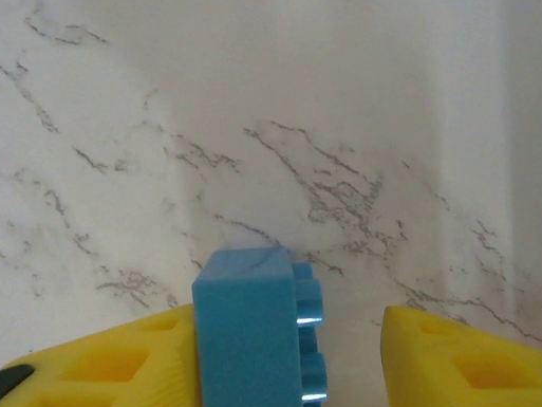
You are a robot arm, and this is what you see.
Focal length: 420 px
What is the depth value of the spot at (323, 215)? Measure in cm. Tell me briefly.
11 centimetres from the camera.
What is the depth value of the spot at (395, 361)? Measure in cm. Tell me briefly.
8 centimetres from the camera.
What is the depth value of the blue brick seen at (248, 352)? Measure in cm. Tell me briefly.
8 centimetres from the camera.
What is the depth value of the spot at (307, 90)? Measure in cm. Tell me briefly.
11 centimetres from the camera.
